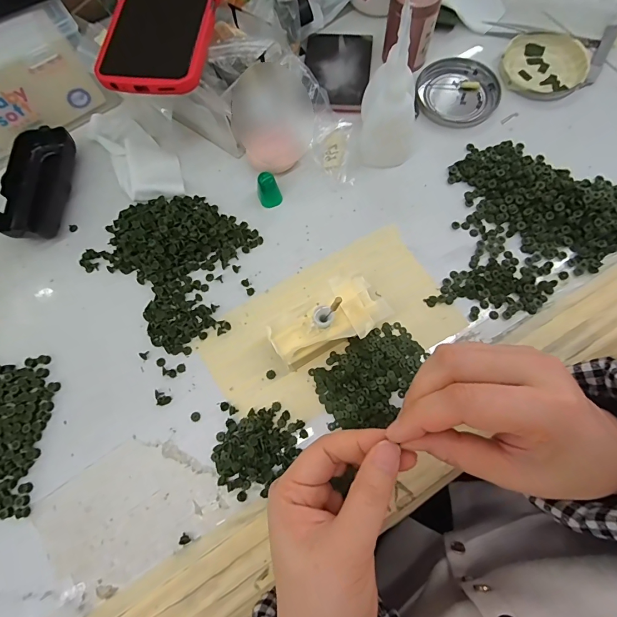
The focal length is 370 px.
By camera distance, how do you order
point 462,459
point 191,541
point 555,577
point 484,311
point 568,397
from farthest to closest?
point 484,311
point 191,541
point 555,577
point 462,459
point 568,397

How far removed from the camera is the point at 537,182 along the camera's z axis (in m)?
0.315

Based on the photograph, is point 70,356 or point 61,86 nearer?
point 70,356

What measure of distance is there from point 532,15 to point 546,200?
0.235 meters

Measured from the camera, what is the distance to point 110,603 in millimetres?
252

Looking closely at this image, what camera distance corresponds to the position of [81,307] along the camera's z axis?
31.8cm

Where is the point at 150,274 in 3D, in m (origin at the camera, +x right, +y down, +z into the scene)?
(-0.135, -0.029, 0.315)

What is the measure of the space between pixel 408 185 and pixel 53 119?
1.143ft

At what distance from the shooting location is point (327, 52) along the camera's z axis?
1.270 feet

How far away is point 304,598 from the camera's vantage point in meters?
0.184

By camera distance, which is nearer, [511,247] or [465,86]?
[511,247]

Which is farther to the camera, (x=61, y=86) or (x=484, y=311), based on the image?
(x=61, y=86)

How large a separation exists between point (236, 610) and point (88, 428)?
169mm

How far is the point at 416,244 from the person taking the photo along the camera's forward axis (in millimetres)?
321

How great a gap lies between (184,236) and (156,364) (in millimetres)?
109

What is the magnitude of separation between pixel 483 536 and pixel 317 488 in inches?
7.68

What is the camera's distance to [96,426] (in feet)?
0.946

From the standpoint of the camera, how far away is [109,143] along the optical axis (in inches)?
14.07

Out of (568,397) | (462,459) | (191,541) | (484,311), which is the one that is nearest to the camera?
(568,397)

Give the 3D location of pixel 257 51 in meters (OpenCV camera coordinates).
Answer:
(-0.043, -0.217, 0.311)

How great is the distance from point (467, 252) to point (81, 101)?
395mm

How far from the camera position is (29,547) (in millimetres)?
265

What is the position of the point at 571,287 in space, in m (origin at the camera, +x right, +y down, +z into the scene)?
(0.215, -0.017, 0.302)
